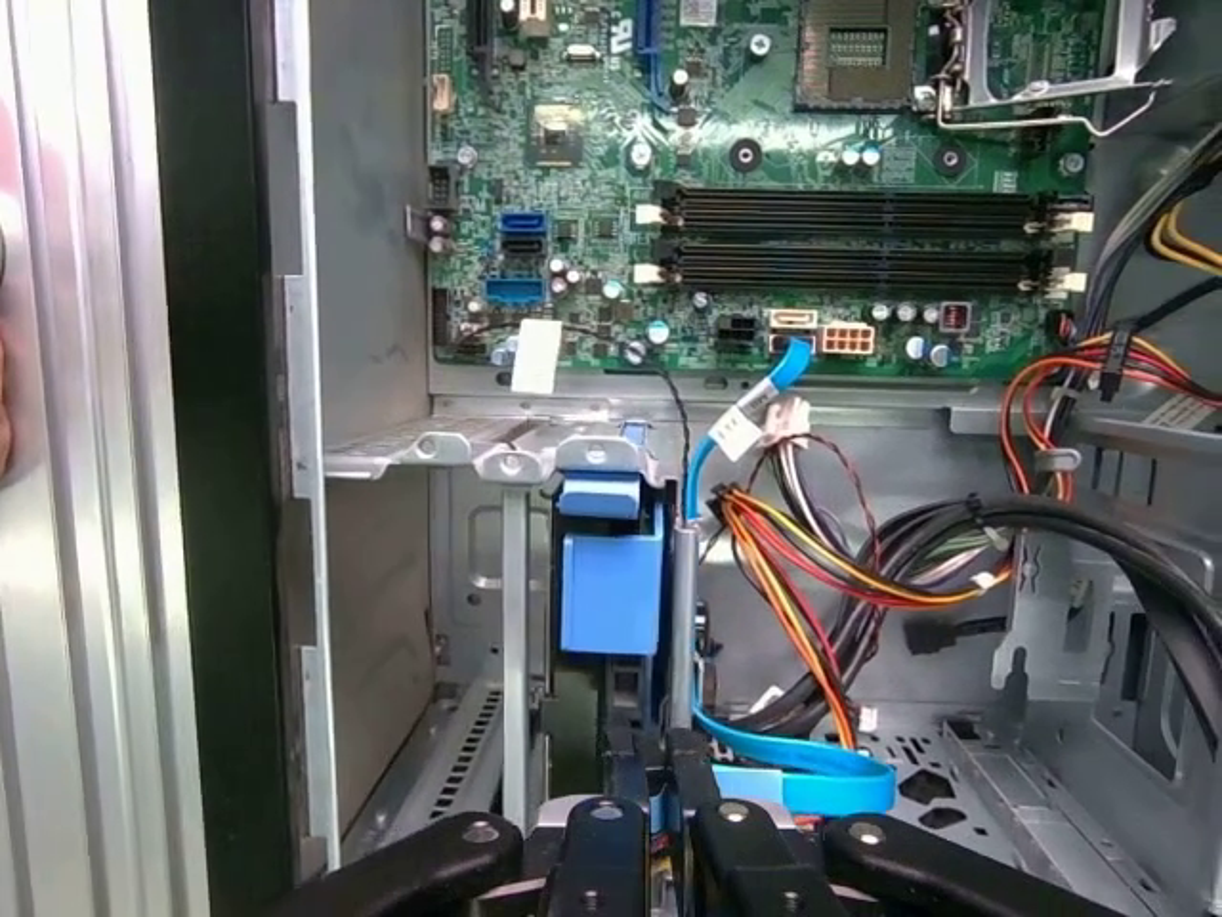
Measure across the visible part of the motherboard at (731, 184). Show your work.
Physical size ≈ 24.4 cm
Edges: (431, 179), (1084, 192)
Size in pixels = √((1084 - 431)² + (192 - 179)²) = 653 px
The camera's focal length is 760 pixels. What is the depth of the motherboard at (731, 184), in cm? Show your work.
Distance = focal length × physical size / size in pixels = 760 × 24.4 / 653 = 28.4 cm
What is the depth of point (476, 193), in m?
0.29
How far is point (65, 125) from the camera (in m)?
0.31
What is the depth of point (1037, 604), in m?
0.26
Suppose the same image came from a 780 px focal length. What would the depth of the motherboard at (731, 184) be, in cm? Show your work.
Distance = focal length × physical size / size in pixels = 780 × 24.4 / 653 = 29.1 cm
